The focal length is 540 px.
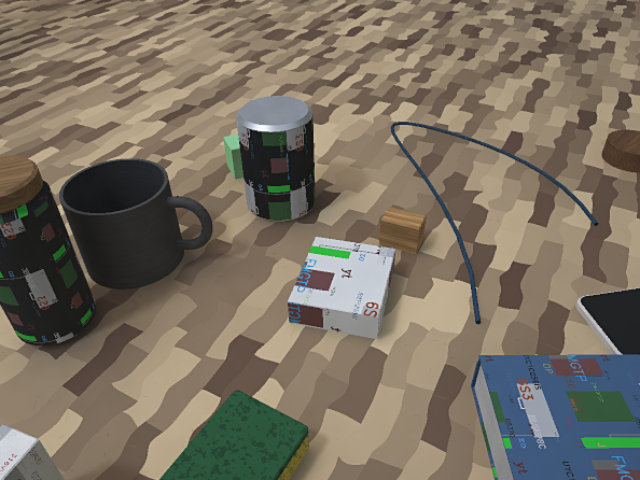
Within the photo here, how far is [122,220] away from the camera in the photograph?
439 mm

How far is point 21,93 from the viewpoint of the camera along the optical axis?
2.737ft

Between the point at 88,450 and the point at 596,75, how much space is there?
2.846ft

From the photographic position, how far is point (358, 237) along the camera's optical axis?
1.762 ft

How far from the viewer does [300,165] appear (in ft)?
1.712

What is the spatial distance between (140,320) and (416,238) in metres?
0.256

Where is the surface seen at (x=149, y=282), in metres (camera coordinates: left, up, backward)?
(0.155, -0.039, -0.487)

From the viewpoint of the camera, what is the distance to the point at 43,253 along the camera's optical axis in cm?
38.3

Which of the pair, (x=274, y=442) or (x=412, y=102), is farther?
(x=412, y=102)

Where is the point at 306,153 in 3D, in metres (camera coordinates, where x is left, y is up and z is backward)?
(0.013, 0.084, -0.522)

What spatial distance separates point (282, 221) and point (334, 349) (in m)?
0.175

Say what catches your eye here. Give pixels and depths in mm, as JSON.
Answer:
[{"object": "mug", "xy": [131, 233], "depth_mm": 450}, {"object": "can", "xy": [277, 157], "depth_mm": 507}, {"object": "box", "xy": [343, 287], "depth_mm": 442}, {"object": "jar", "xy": [29, 253], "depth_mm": 376}]

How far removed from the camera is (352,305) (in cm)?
42.6

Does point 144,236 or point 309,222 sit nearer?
point 144,236

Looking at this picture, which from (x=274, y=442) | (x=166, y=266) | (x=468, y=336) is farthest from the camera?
(x=166, y=266)

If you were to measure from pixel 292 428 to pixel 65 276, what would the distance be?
20.8 cm

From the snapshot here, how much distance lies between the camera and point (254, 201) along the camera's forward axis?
550 millimetres

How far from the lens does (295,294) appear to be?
17.19 inches
